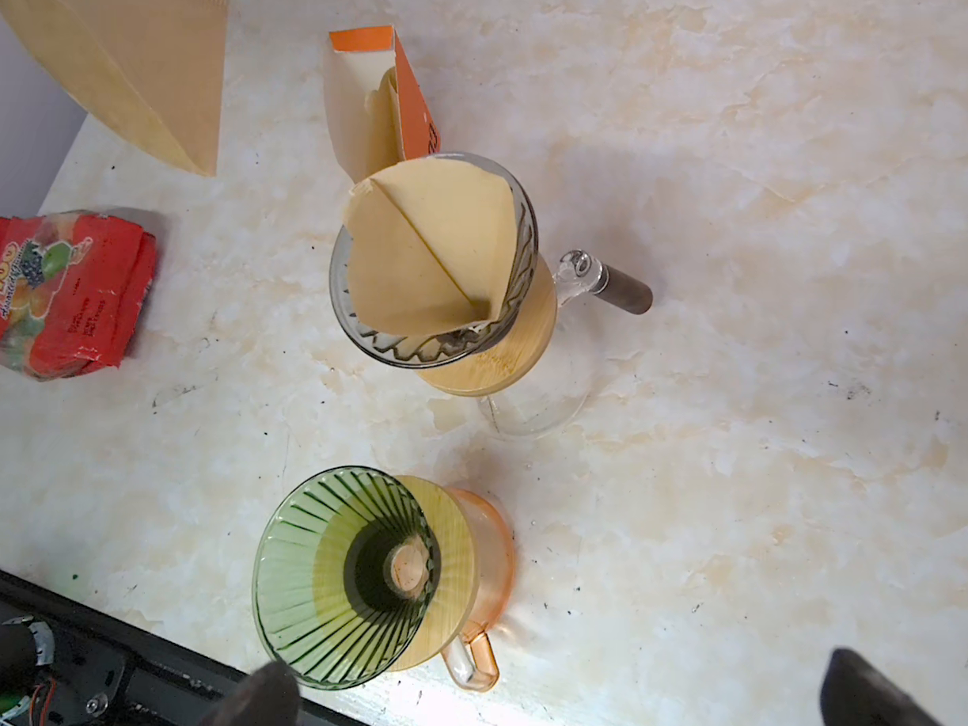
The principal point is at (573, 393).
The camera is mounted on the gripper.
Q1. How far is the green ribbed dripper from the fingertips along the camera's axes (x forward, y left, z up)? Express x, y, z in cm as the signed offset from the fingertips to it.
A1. (21.2, 12.1, -5.2)

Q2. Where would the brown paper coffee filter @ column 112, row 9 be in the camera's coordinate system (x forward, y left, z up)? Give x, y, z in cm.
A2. (22.0, 18.4, 14.4)

